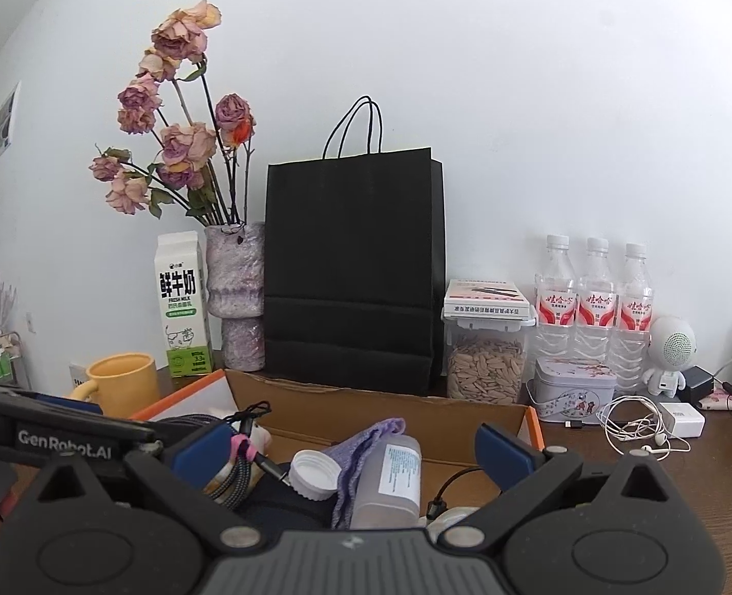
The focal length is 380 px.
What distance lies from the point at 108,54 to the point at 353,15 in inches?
31.49

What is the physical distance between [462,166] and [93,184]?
95.9 centimetres

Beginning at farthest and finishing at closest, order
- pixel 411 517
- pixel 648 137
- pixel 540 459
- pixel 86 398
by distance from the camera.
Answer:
pixel 648 137
pixel 86 398
pixel 411 517
pixel 540 459

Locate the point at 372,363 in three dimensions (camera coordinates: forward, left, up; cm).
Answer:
(50.7, -0.8, -8.8)

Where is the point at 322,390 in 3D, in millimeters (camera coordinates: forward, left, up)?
(366, 43, -91)

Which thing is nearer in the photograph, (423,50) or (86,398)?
(86,398)

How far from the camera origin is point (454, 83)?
0.518m

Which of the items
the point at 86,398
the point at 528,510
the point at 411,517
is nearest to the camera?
the point at 528,510

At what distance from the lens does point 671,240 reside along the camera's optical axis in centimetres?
43.8

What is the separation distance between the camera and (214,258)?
0.558 m

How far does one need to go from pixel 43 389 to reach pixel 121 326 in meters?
0.854

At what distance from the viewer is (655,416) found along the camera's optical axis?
0.352 metres

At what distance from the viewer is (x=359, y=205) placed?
0.491m

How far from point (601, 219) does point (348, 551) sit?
22.60 inches

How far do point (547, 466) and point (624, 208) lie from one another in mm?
544

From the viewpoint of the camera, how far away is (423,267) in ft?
1.518

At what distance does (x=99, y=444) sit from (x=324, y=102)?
625 mm

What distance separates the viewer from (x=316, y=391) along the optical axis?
368 mm

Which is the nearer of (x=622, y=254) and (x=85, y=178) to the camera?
(x=622, y=254)

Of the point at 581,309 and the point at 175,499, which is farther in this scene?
the point at 581,309

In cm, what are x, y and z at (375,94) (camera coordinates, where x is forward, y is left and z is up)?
(56.1, -1.8, 33.4)

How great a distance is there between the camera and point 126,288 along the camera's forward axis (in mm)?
837

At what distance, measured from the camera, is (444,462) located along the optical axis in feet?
1.104
